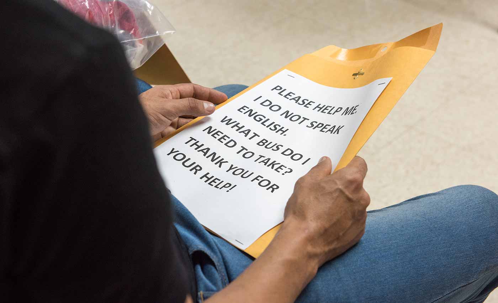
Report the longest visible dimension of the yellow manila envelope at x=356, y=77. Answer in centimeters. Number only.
30.7
